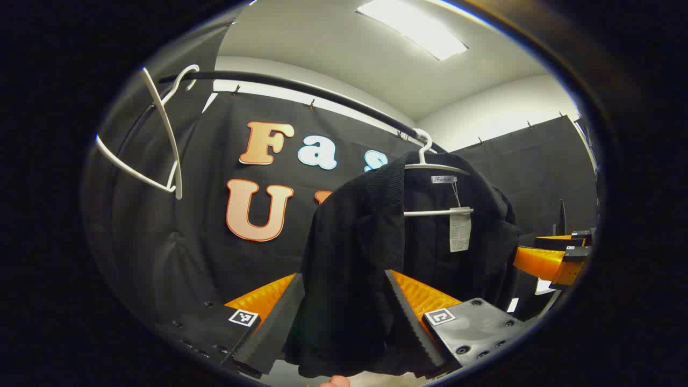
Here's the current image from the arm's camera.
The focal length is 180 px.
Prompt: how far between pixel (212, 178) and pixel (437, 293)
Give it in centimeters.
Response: 87.0cm

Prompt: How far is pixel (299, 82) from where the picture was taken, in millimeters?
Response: 192mm

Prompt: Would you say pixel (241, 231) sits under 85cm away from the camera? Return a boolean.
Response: true

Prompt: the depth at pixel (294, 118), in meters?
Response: 0.914m

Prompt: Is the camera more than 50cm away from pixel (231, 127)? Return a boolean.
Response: true

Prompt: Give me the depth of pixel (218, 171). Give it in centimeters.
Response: 64.1cm

